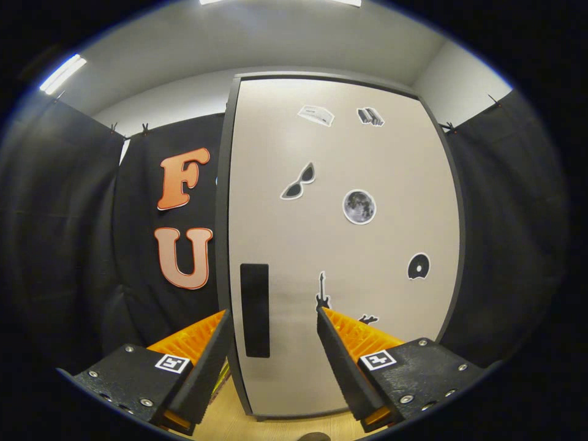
Relative to the camera, point 403,154 sits at a depth of 9.8 inches.
The moon disc at 359,206 and point 403,154 sit about 5.0 inches from each other.
The distance between the lens and point 184,327 is 26.2 inches.
From the lens, point 252,247 is about 8.9 inches away.
In this image, the depth of the tall shoe cabinet at 340,245 is roughly 9.1 inches.
From where the picture was taken, point 321,81 is about 10.4 inches away.
Looking through the camera, the black rectangular handle at 255,309 is about 8.5 inches away.
From where the picture was taken, the moon disc at 359,206 is about 9.3 inches away.
